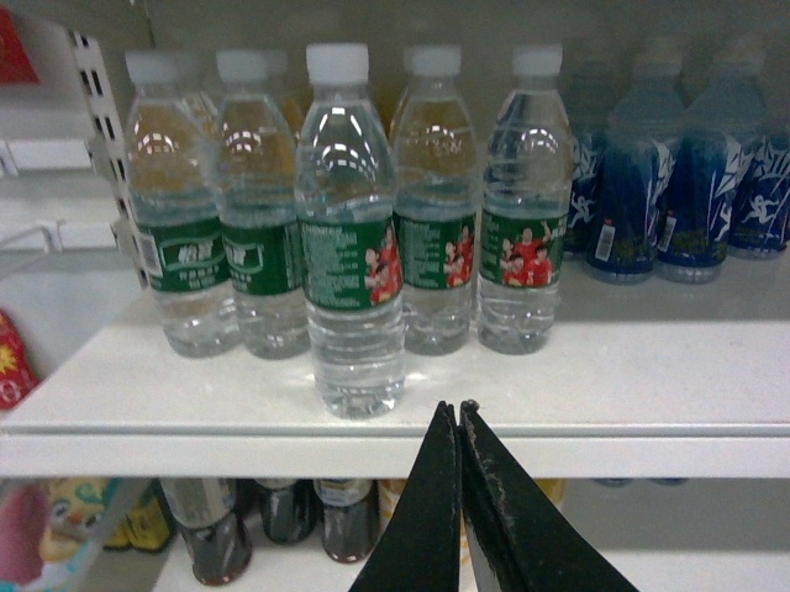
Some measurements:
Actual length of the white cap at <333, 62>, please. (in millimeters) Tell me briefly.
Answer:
Roughly 31 mm at its longest.
